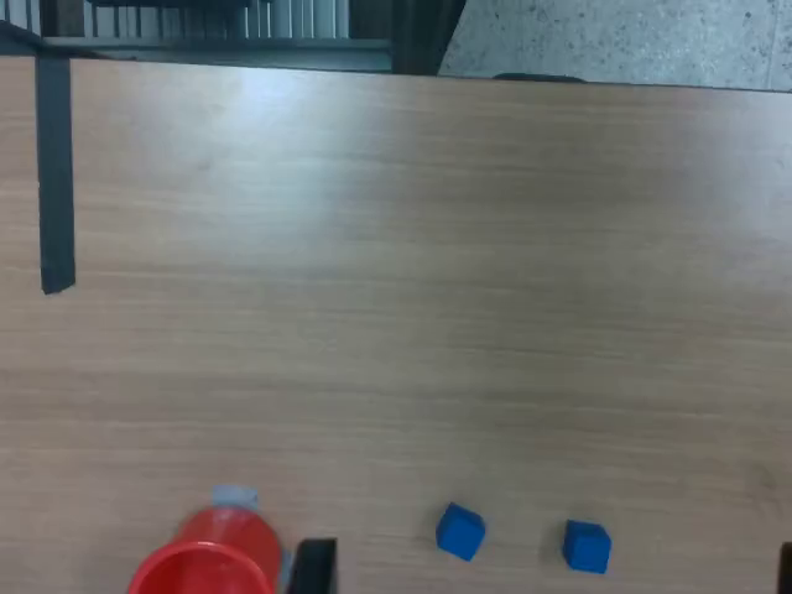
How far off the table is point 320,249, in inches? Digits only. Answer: 0.0
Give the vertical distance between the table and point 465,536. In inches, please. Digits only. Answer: 1.0
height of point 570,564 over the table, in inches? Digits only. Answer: 1.0
